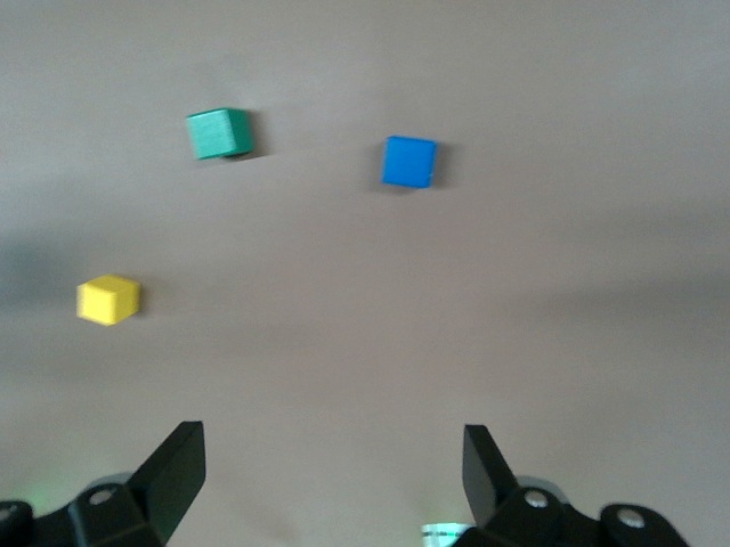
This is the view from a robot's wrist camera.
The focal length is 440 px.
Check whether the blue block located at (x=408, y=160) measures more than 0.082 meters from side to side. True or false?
false

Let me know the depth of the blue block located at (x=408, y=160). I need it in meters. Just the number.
0.463

